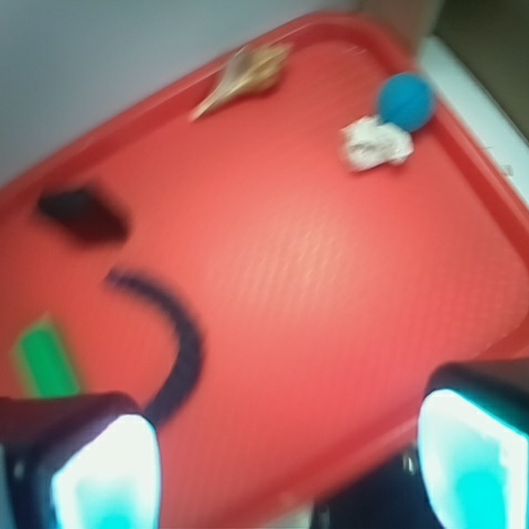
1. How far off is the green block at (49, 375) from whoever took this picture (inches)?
9.4
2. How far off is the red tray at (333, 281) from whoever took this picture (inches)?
9.8
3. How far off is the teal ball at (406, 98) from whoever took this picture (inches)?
9.4
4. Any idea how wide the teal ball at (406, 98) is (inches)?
1.5
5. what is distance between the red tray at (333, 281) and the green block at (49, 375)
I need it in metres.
0.205
